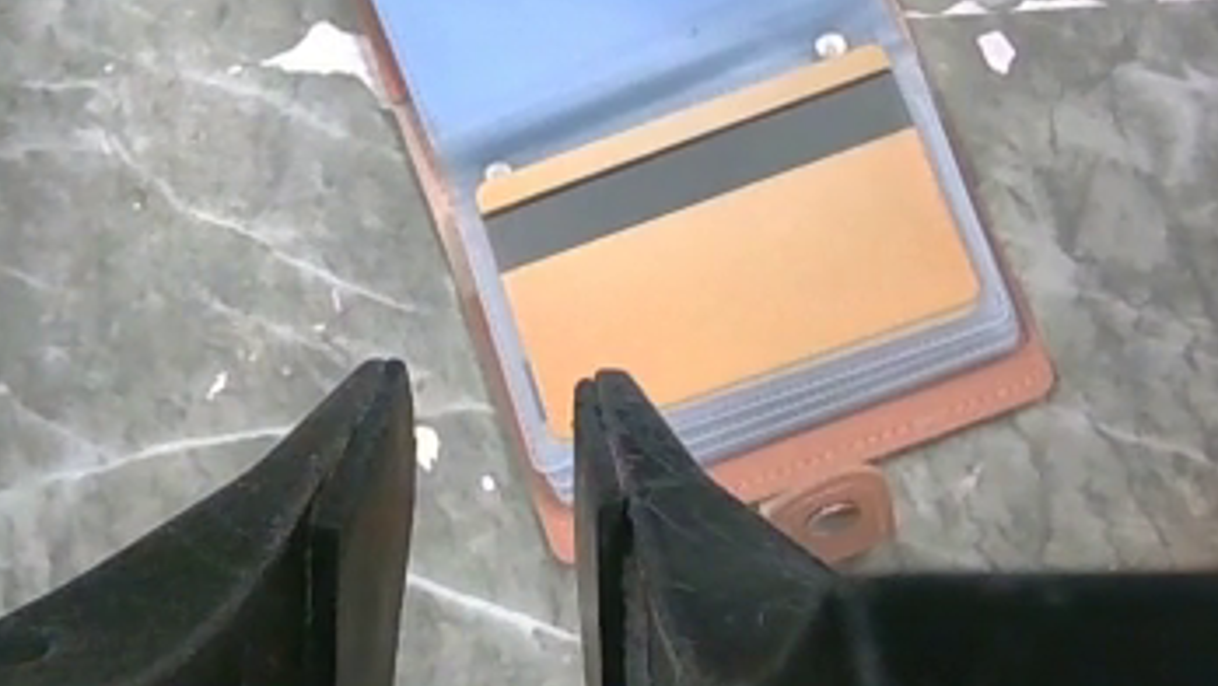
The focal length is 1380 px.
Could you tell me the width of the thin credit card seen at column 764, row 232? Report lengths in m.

Looks like 0.053 metres.

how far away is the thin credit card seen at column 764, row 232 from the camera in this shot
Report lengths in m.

Depth: 0.265 metres.

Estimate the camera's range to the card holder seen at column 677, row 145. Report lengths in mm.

Looks like 272 millimetres.

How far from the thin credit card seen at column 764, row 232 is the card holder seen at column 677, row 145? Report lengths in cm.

The distance is about 2.5 centimetres.

